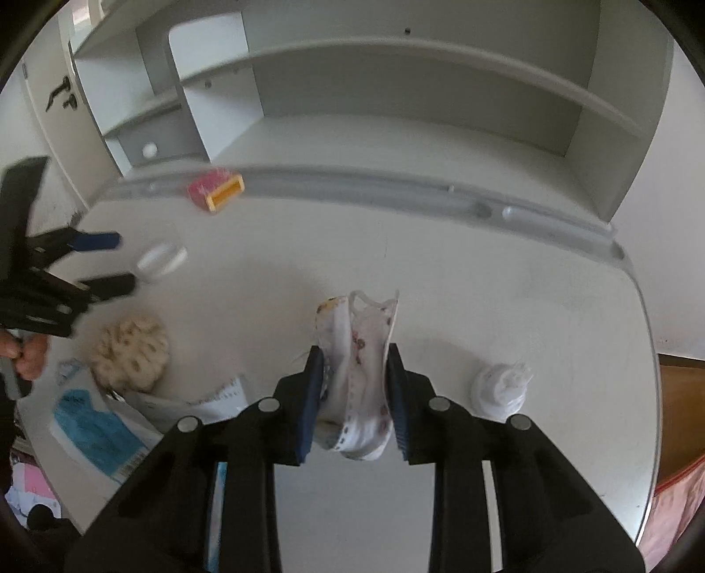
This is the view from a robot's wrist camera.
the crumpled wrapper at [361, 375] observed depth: 10.5 centimeters
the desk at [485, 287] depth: 16.4 centimeters
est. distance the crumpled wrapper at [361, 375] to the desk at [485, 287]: 10.9 centimeters
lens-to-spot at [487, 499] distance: 9.2 centimeters
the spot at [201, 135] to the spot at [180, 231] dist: 13.8 centimeters
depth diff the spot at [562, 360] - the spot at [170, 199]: -12.1 centimeters
